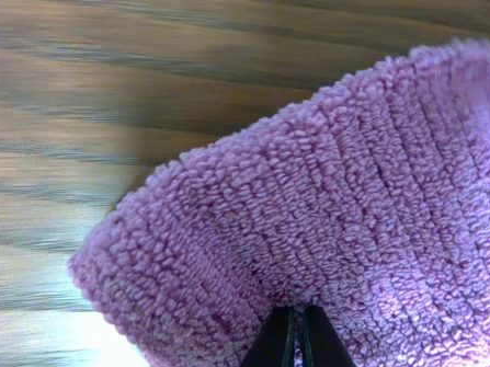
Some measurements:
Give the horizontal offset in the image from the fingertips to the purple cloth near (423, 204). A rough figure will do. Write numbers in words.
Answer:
right by one inch
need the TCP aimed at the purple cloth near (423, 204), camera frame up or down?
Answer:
up
